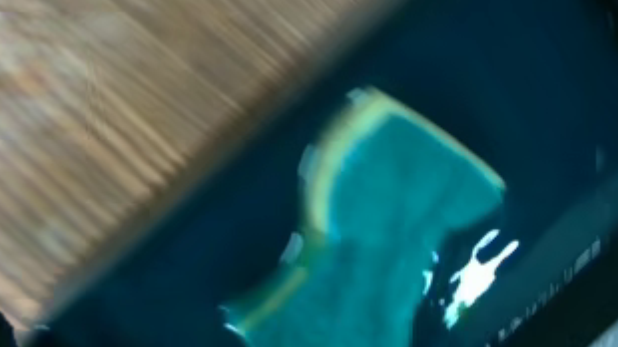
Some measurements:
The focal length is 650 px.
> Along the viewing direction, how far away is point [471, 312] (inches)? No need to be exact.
12
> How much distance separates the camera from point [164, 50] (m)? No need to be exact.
0.23
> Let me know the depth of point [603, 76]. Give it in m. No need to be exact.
0.28
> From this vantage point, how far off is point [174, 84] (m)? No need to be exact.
0.24
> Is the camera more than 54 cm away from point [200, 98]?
No.
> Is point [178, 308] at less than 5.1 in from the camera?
No.
